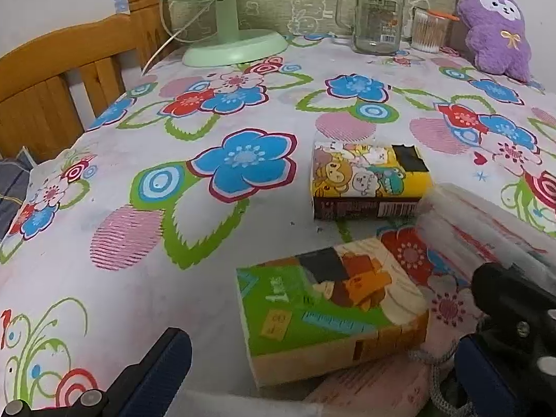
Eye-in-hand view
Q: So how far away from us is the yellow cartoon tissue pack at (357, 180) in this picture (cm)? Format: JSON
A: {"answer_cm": 18.2}
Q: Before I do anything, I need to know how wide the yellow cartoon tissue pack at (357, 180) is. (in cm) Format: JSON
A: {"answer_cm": 7.3}
